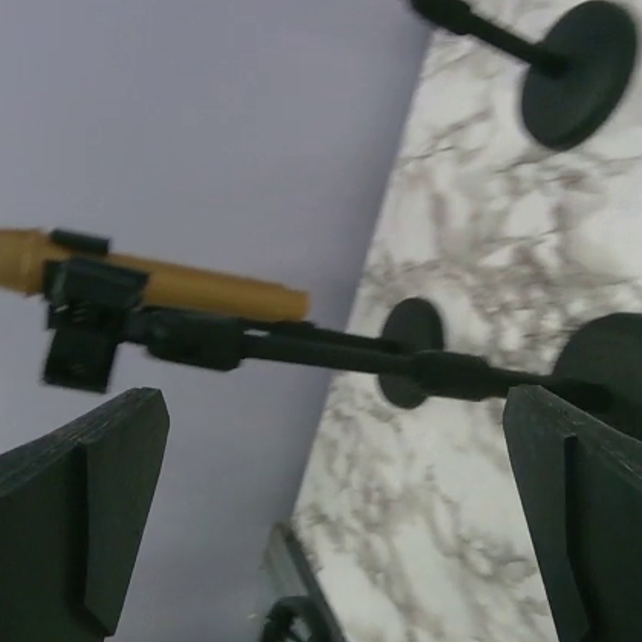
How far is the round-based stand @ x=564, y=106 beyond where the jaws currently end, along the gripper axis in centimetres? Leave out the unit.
32.1
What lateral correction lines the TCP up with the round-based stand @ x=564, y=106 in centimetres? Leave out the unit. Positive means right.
+15.9
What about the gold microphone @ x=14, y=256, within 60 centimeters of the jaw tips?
yes
